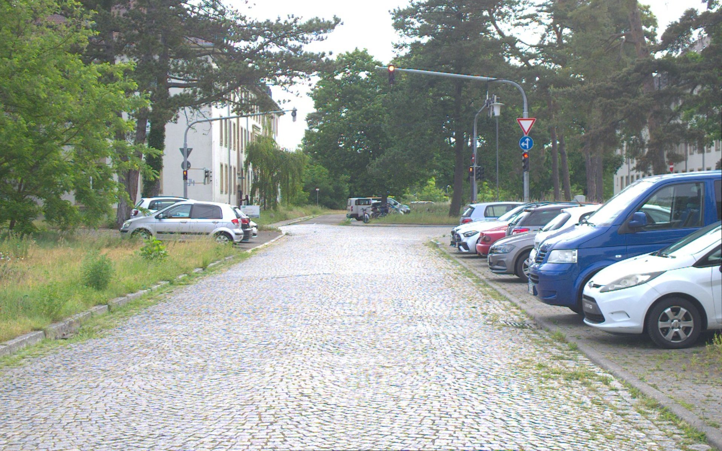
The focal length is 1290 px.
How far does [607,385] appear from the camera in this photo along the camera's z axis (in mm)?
11538

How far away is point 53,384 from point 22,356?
8.64 ft

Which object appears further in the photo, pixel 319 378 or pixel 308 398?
pixel 319 378

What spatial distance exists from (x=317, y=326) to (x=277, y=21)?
162 ft

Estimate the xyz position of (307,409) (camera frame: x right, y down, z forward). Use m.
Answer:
(-0.37, 1.36, 9.30)

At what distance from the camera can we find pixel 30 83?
1487 inches

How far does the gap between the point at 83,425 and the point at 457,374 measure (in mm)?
4086

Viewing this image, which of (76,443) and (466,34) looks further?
(466,34)

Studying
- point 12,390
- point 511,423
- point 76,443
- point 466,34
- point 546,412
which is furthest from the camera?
point 466,34

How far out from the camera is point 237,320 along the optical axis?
16664 mm

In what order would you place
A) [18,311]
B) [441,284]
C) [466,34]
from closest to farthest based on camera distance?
[18,311] → [441,284] → [466,34]

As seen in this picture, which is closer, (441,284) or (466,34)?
(441,284)

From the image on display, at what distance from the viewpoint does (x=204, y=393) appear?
10.3m

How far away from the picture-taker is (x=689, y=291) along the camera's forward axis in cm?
1376

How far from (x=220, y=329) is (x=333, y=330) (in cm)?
140

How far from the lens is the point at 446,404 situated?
32.0 feet

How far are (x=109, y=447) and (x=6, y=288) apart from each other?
35.6 ft

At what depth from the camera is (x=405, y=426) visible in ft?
28.9

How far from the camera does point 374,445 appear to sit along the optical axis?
808 centimetres

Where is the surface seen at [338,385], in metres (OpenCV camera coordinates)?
(-0.17, 1.37, 10.79)

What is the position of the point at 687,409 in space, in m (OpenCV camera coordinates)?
(2.54, 1.45, 9.96)

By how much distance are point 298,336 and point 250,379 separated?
3433 millimetres

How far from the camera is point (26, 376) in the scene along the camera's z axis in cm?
1189
